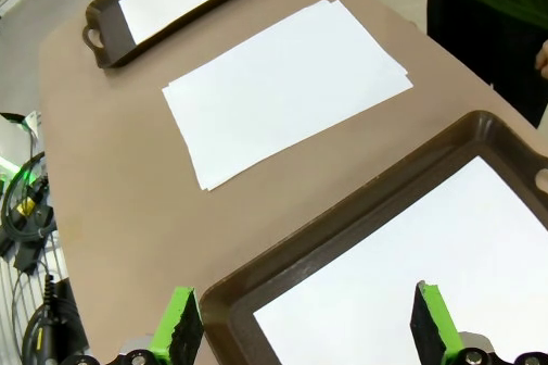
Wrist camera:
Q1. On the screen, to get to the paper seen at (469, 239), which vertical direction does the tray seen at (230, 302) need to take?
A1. up

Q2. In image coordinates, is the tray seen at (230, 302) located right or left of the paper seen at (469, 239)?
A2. left

